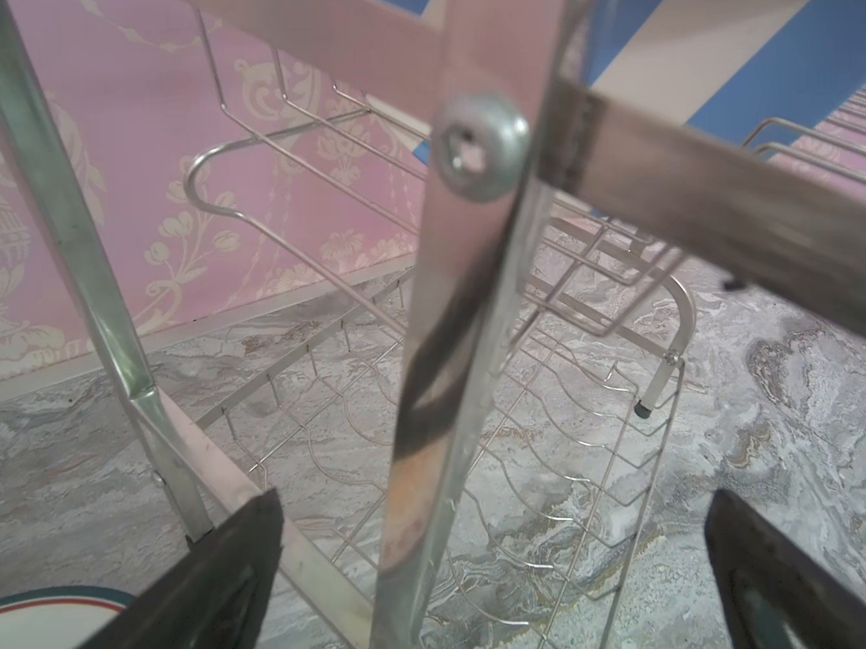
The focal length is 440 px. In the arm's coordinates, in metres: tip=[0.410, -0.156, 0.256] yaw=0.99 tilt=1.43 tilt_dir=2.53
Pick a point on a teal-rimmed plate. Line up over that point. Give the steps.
Teal-rimmed plate: pixel (10, 625)
Spot straight below the gripper: below the image
Error right in the image: about -0.210 m
Error up in the image: about 0.038 m
Image right, in the arm's axes = (cos(yaw), sin(yaw)) = (cos(0.99), sin(0.99)) = (0.549, 0.836)
Image up, in the arm's axes = (-sin(yaw), cos(yaw)) = (-0.836, 0.549)
Move = error right * image right + error up * image up = -0.210 * (0.549, 0.836) + 0.038 * (-0.836, 0.549) = (-0.147, -0.155) m
Target = tip + move = (0.410, -0.156) + (-0.147, -0.155) = (0.263, -0.311) m
Length of the move = sqrt((-0.147)^2 + (-0.155)^2) = 0.214 m
Lined up to begin with (within 0.02 m)? 0.214 >= 0.02, so no
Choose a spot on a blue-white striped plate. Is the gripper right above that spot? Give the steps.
Blue-white striped plate: pixel (718, 17)
Spot straight below the gripper: below the image
Error right in the image: about 0.043 m
Error up in the image: about 0.082 m
Image right, in the arm's axes = (cos(yaw), sin(yaw)) = (cos(0.99), sin(0.99)) = (0.549, 0.836)
Image up, in the arm's axes = (-sin(yaw), cos(yaw)) = (-0.836, 0.549)
Move = error right * image right + error up * image up = 0.043 * (0.549, 0.836) + 0.082 * (-0.836, 0.549) = (-0.045, 0.081) m
Target = tip + move = (0.410, -0.156) + (-0.045, 0.081) = (0.365, -0.075) m
Length of the move = sqrt((-0.045)^2 + 0.081^2) = 0.093 m
Lined up (within 0.02 m)? 0.093 >= 0.02, so no
